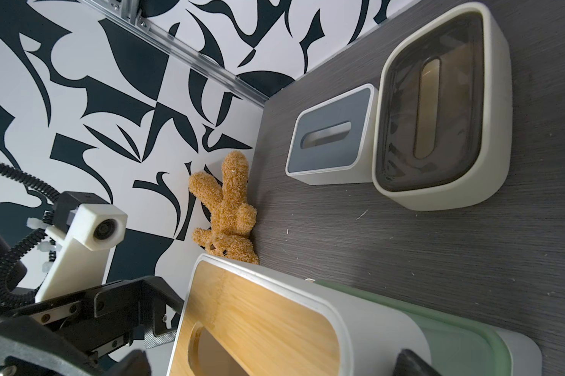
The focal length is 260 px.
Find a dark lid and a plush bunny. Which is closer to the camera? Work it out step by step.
Dark lid: pixel (431, 102), depth ~ 28.1 cm
Plush bunny: pixel (226, 241), depth ~ 62.6 cm
Comparison: 28.1 < 62.6
Closer: dark lid
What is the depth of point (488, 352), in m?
0.17
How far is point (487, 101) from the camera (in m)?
0.23
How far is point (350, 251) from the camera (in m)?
0.41
